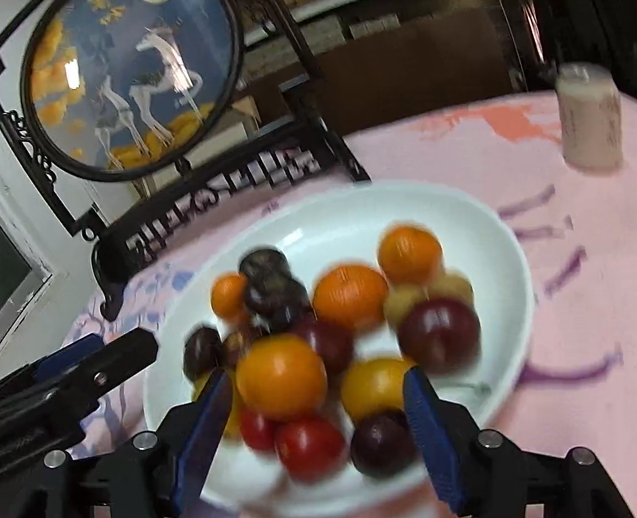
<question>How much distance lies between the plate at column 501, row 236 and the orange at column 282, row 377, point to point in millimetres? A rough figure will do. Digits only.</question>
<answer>143</answer>
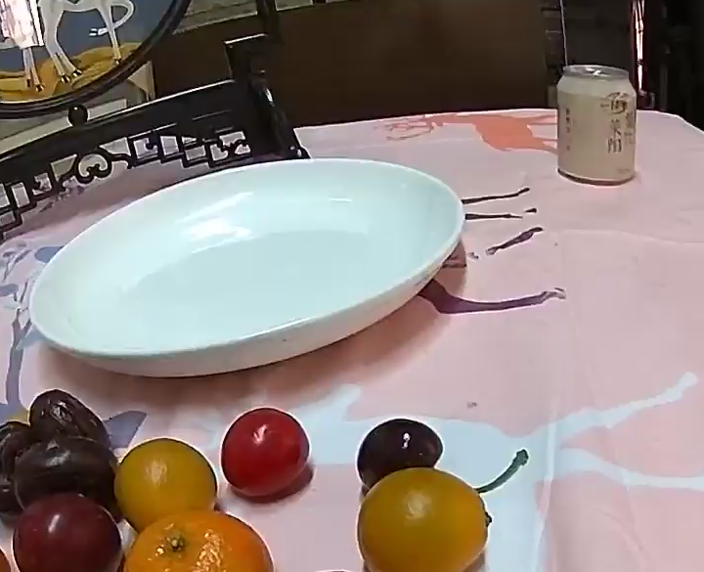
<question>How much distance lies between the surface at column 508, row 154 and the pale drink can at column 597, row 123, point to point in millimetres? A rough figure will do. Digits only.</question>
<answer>111</answer>
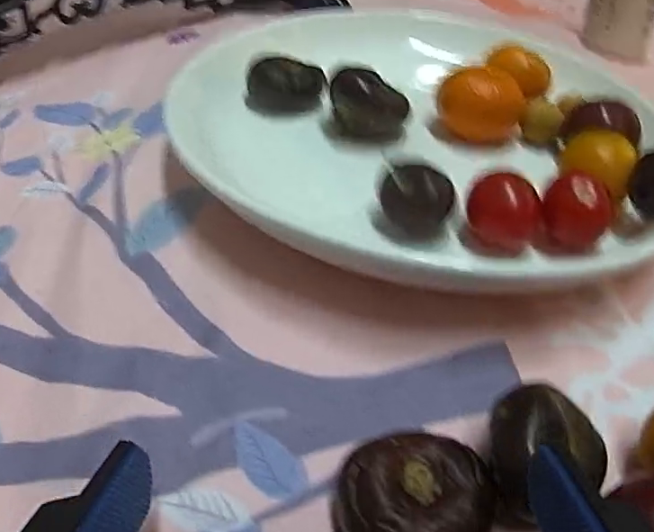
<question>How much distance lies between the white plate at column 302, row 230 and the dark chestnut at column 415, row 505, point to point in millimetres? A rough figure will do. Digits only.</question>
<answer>86</answer>
